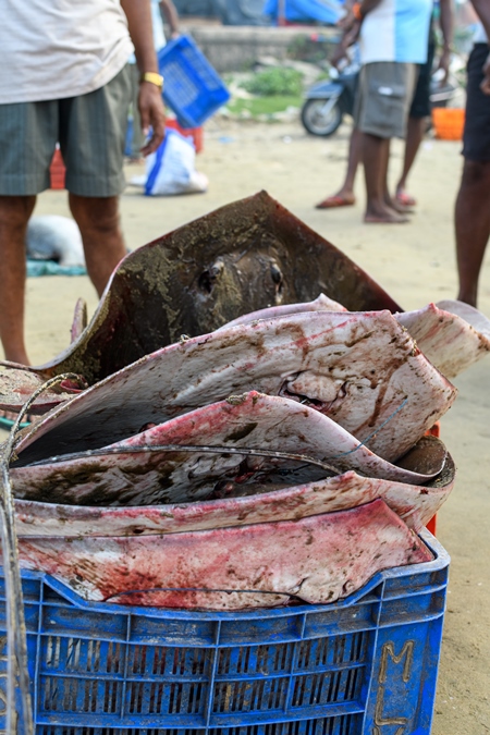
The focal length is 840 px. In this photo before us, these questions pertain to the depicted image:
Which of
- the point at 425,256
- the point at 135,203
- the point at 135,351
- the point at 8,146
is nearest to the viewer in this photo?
the point at 135,351

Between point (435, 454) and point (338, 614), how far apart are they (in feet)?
1.33

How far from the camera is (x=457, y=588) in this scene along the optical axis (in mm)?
2068

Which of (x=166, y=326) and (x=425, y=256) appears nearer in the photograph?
(x=166, y=326)

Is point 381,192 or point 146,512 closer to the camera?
point 146,512

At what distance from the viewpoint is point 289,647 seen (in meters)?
1.32

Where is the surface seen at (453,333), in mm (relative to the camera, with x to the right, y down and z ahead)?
(411, -66, 1658)

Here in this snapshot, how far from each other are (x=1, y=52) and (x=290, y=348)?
5.79 feet

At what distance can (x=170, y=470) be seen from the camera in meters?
1.36

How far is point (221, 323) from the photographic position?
2.08 meters

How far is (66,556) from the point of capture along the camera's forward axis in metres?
1.27

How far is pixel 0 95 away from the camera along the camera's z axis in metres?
2.64

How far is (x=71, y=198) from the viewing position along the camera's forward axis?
304 cm

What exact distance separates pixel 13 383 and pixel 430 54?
18.9ft

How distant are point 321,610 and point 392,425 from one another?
1.25 ft

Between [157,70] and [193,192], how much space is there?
13.0ft

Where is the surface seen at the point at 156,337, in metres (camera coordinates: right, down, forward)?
(-0.22, -0.08, 2.08)

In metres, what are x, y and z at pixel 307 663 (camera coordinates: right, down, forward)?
(0.10, 0.47, 1.34)

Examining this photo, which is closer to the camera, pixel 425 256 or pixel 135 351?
pixel 135 351

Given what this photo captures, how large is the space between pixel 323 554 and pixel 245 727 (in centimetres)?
31

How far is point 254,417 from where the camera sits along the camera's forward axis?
131 cm

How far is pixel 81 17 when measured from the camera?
8.90ft

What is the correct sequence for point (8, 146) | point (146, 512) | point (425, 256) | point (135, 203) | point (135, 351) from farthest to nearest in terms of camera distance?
point (135, 203)
point (425, 256)
point (8, 146)
point (135, 351)
point (146, 512)
